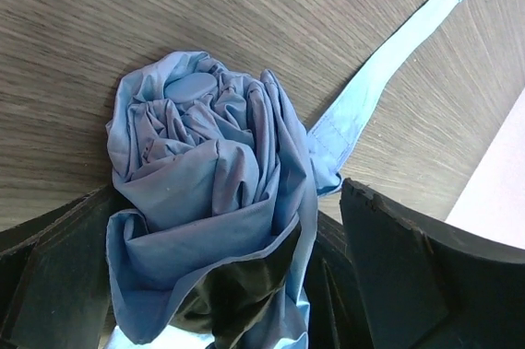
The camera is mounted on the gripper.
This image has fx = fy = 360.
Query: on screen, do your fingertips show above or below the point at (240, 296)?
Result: above
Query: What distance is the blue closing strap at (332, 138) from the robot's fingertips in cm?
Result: 10.9cm
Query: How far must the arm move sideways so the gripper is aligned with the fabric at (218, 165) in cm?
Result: 0.5cm left
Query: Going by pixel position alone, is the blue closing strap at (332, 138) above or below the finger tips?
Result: above
